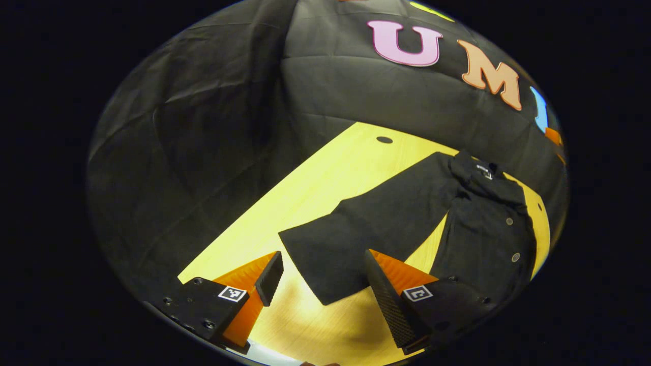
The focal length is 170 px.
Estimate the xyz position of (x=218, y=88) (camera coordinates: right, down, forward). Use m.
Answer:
(-0.364, -0.373, 0.359)

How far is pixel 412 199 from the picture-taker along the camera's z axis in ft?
0.827

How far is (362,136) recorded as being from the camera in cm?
45.9

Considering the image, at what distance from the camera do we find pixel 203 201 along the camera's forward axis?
1.530 ft

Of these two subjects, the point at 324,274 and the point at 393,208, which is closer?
the point at 324,274

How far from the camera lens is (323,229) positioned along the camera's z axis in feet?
0.697

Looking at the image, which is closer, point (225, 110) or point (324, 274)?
point (324, 274)

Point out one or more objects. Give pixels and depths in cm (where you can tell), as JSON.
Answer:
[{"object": "black garment", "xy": [483, 229]}, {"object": "yellow worktop", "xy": [325, 178], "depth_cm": 30.1}]

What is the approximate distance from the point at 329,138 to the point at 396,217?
0.612m

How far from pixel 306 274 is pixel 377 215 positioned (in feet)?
0.455

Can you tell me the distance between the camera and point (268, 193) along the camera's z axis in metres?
0.267

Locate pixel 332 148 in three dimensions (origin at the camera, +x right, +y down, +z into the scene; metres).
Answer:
(0.019, -0.105, 0.397)

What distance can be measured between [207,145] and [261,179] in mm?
329

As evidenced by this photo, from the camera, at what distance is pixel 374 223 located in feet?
0.711

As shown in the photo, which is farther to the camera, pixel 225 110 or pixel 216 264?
pixel 225 110

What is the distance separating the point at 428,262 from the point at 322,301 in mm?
144

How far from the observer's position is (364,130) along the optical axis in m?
0.502

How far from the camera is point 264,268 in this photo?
0.334 feet
